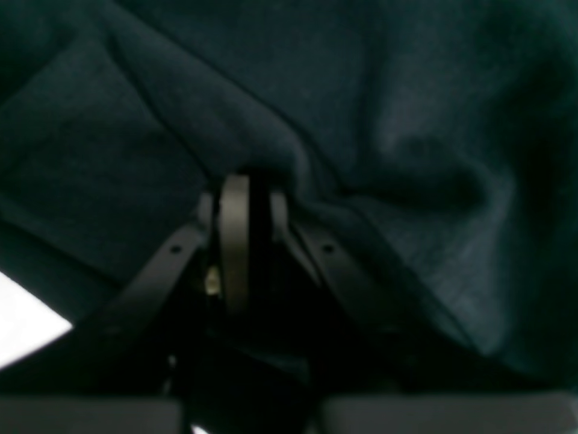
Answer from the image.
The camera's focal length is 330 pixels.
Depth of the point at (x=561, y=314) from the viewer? 3.9 inches
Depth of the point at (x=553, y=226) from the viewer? 3.9 inches
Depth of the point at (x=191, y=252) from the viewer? 3.1 inches
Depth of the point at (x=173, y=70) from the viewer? 4.3 inches
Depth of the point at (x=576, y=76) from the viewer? 3.6 inches
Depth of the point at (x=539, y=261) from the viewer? 4.0 inches
